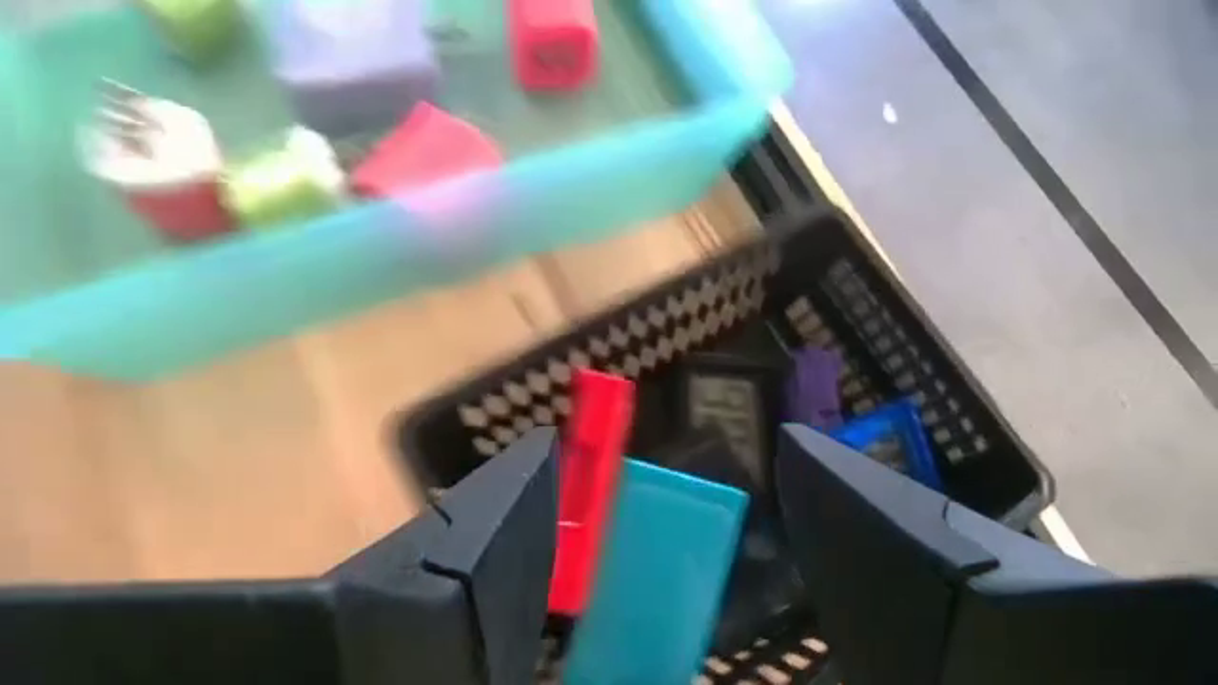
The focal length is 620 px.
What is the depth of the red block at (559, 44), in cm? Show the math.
True size ~ 3.6 cm
Opposite edges: (510, 44), (598, 44)
Apparent size = 598 - 510 = 88 px
Depth = focal length * true size / apparent size = 620 * 3.6 / 88 = 25.4 cm
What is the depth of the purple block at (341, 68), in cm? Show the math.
True size ~ 5.9 cm
Opposite edges: (273, 68), (438, 68)
Apparent size = 438 - 273 = 165 px
Depth = focal length * true size / apparent size = 620 * 5.9 / 165 = 22.2 cm
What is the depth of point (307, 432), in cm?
20.5
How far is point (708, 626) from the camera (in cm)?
15.7
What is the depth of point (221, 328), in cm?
19.1
